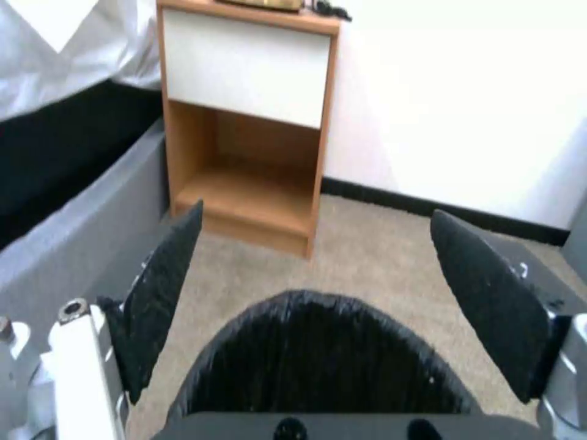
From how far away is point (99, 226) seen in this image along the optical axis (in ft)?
1.813

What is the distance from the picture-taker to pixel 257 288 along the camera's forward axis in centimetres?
71.4

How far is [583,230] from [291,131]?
0.938m

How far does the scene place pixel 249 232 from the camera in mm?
824

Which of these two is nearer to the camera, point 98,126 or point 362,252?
point 98,126

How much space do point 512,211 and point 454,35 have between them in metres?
0.485

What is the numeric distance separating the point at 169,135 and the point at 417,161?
766mm

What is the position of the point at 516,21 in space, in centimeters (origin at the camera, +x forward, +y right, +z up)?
(80.9, 61.6, 41.1)

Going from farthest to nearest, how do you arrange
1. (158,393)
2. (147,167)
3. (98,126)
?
(147,167), (98,126), (158,393)

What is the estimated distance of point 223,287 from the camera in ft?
2.305

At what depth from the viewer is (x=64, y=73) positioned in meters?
0.449

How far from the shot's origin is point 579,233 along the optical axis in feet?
3.014

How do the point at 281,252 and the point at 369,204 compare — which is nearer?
the point at 281,252

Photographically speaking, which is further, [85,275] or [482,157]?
[482,157]

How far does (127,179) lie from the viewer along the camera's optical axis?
2.073 ft

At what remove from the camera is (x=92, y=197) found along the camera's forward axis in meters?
0.554

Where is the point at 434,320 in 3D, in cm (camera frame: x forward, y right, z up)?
(70.8, 33.9, -18.0)

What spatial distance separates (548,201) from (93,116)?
1.282m

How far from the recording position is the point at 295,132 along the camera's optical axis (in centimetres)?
100.0

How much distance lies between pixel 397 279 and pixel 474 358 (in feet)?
0.722

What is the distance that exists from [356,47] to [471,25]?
31.9 cm

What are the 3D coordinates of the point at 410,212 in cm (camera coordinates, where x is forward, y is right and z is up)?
(104.9, 41.7, 2.1)

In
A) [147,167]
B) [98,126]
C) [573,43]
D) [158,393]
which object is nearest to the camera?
[158,393]
